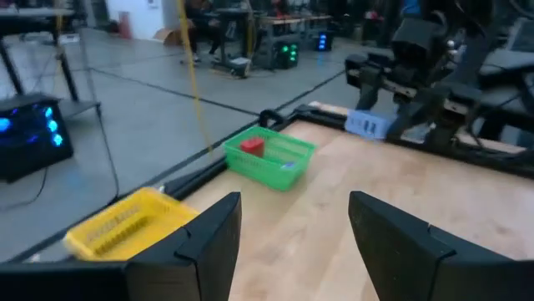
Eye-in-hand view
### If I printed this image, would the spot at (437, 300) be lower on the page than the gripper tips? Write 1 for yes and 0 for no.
1

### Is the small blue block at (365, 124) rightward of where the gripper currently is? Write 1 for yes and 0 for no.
1

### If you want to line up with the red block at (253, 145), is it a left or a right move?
left

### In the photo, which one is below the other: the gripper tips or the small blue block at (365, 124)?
the gripper tips

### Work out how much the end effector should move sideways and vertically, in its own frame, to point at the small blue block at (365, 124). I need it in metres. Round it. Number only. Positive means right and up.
0.11, -0.03

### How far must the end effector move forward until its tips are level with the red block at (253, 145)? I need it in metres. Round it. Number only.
0.39

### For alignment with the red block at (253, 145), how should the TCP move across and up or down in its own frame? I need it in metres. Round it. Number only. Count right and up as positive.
-0.04, -0.11

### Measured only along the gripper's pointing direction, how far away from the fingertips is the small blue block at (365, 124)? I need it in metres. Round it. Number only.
0.23

